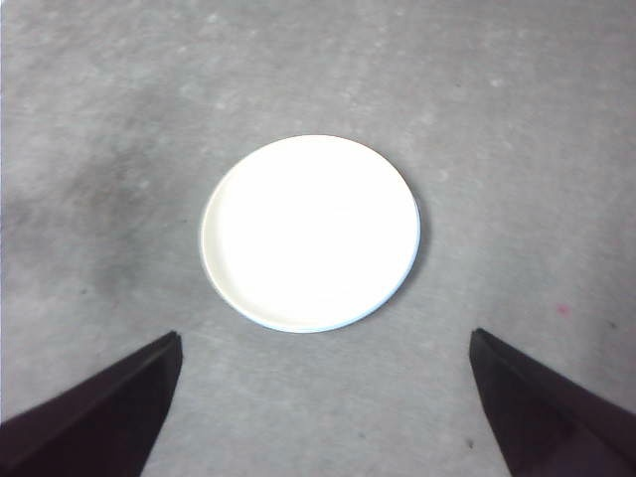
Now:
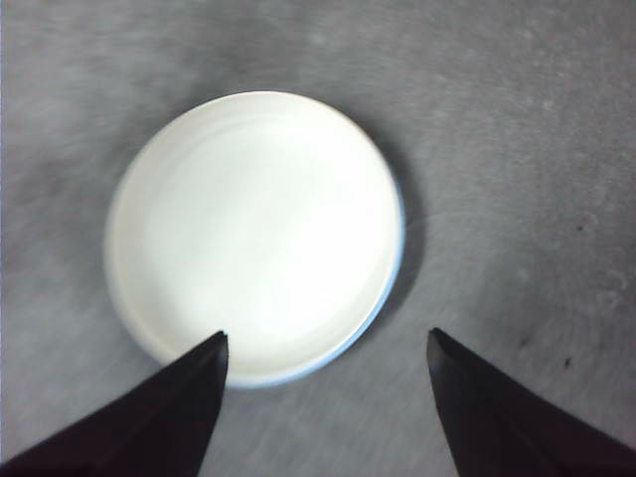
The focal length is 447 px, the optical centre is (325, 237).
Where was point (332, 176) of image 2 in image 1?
[233, 183]
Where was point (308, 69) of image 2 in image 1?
[215, 124]
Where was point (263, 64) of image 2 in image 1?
[184, 123]
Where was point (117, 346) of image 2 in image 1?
[77, 316]
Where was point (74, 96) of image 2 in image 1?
[38, 155]
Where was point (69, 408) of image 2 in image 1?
[37, 367]
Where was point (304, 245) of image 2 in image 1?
[217, 227]
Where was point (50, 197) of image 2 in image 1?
[19, 224]
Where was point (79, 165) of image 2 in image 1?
[43, 200]
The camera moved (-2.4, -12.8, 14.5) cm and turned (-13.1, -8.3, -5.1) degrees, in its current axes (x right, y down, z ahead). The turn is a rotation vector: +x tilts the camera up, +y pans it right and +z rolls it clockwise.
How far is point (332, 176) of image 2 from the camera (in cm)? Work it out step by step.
Match in image 1: (233, 183)
Lens distortion: small
Corrected for the turn = (233, 183) rotated by (13.1, 8.3, 5.1) degrees = (306, 71)
Disparity in y = 71 - 176 = -105 px
Pixels from centre = 71 - 237 = -166 px
Depth = (focal length · move down - pixels from centre · move ahead) / disparity = (447 · (-12.8) - (-166) · 14.5) / (-105) = (-5721.6 - (-2407)) / (-105) = -3314.6 / (-105) = 31.6 cm
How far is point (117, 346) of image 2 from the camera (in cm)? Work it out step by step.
Match in image 1: (77, 316)
Lens distortion: small
Corrected for the turn = (77, 316) rotated by (13.1, 8.3, 5.1) degrees = (157, 193)
Disparity in y = 193 - 346 = -153 px
Pixels from centre = 193 - 237 = -44 px
Depth = (focal length · move down - pixels from centre · move ahead) / disparity = (447 · (-12.8) - (-44) · 14.5) / (-153) = (-5721.6 - (-638)) / (-153) = -5083.6 / (-153) = 33.2 cm
